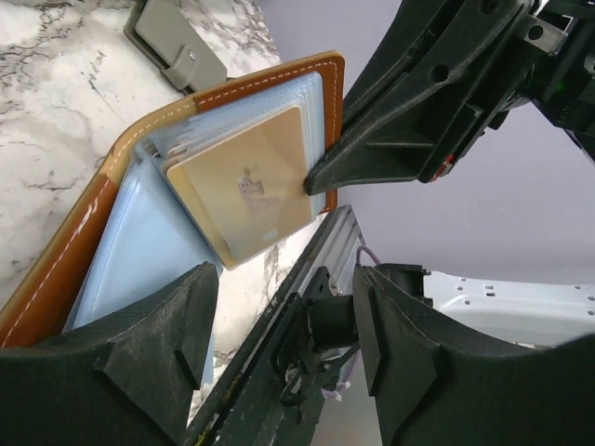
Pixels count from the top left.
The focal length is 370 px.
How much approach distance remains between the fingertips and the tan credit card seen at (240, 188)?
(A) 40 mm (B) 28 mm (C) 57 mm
(B)

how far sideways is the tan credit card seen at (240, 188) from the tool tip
left: 18 mm

